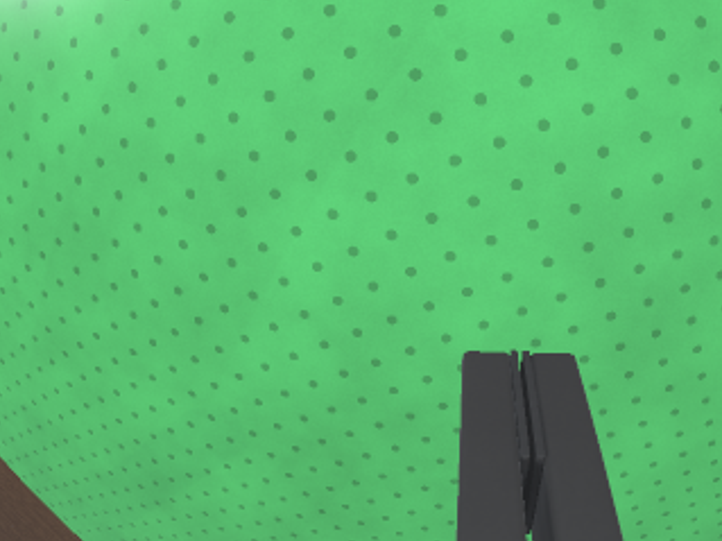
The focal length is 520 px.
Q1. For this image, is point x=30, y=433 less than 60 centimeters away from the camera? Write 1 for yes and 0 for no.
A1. 1

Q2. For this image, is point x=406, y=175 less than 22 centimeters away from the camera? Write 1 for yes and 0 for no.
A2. 1

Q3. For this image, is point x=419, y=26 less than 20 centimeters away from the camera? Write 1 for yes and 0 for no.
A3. 1

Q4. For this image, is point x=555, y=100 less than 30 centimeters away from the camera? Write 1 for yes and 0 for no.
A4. 1

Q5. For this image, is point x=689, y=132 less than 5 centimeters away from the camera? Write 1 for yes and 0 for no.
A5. 0

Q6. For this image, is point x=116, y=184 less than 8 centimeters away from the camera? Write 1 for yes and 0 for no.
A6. 0

